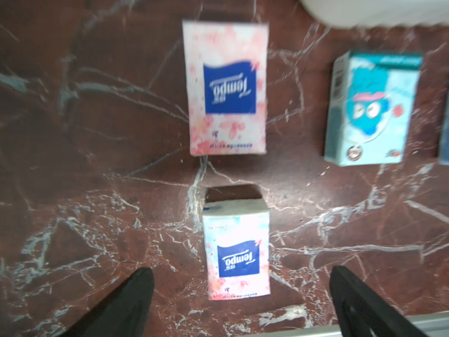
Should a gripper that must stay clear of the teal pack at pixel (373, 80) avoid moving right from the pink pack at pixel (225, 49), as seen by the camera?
yes
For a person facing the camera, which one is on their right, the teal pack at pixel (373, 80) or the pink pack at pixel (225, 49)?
the pink pack
